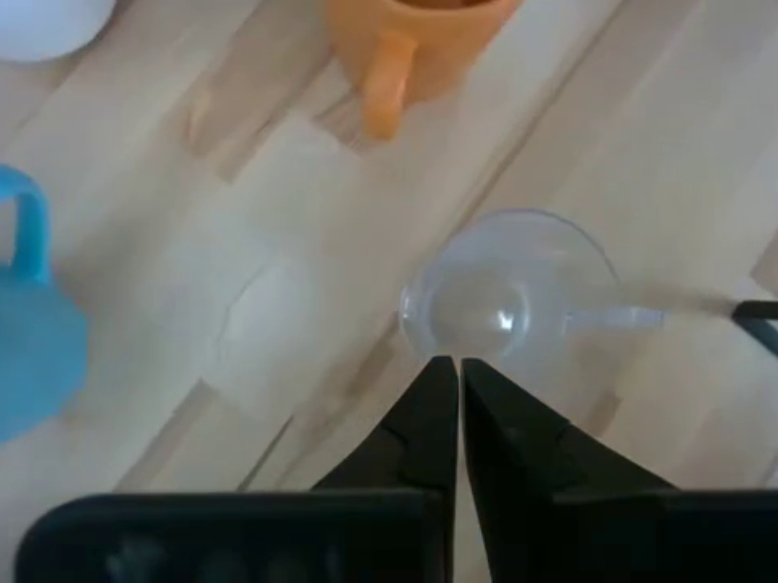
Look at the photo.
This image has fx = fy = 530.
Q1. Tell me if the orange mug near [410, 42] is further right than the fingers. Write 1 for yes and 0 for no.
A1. 0

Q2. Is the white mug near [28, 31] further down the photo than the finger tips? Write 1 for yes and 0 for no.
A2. 0.

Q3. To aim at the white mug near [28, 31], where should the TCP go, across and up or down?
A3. Move 16.7 centimeters to the left and 7.8 centimeters up to align with the white mug near [28, 31].

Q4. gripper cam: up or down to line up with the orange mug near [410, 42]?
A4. Go up.

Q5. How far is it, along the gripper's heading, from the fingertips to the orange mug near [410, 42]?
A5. Looks like 10.2 centimeters.

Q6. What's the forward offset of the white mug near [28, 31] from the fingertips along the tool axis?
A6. 13.5 centimeters.

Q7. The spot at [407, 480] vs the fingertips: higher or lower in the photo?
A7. The spot at [407, 480] is lower in the photo.

